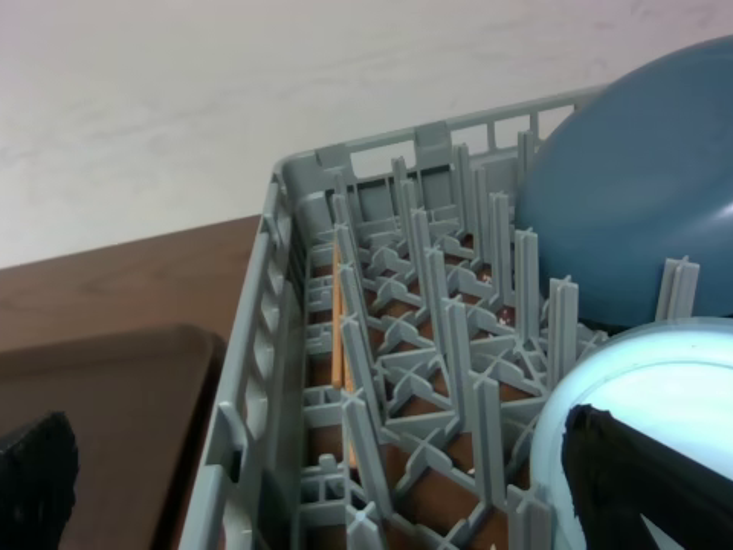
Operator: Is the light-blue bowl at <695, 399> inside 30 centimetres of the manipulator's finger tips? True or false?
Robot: true
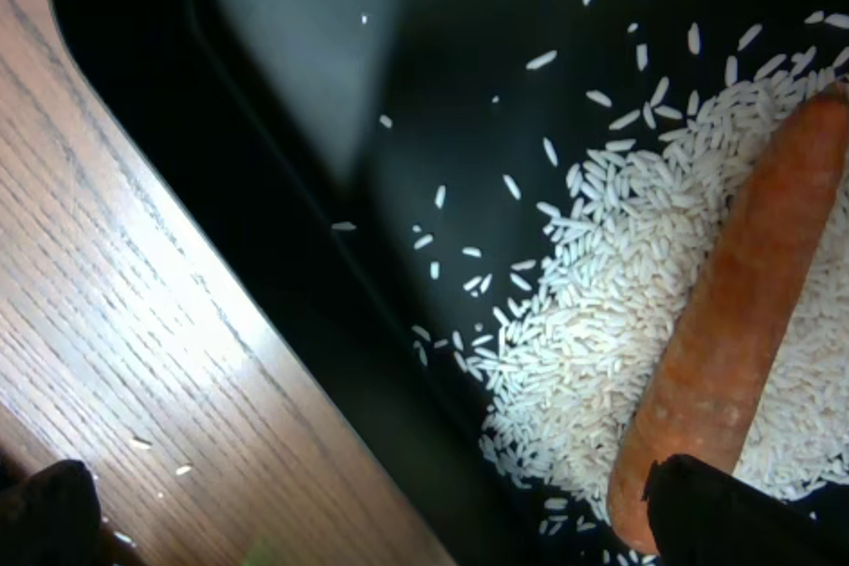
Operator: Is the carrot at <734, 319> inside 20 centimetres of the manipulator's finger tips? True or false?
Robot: true
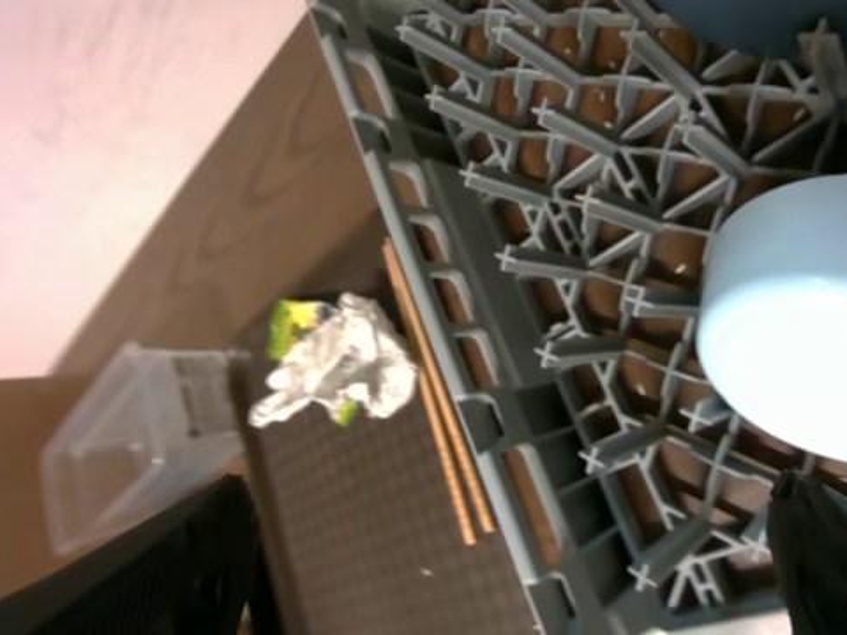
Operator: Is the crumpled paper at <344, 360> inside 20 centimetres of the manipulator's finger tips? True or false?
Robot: false
